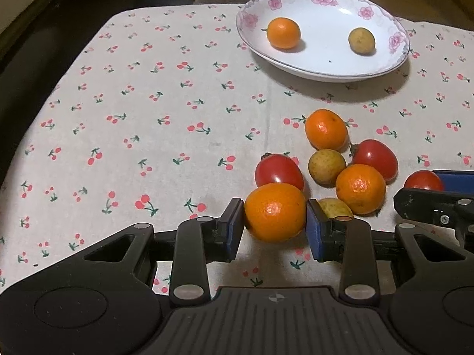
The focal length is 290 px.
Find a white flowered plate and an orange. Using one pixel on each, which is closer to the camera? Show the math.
White flowered plate: at (325, 15), depth: about 34.2 cm
Orange: at (275, 213), depth: about 13.5 cm
Comparison: 13.5 < 34.2
Closer: orange
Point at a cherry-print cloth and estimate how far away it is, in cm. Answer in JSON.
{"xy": [159, 125], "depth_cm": 23.4}
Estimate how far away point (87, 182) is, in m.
0.195
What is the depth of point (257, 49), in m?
0.275
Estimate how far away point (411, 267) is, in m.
0.070
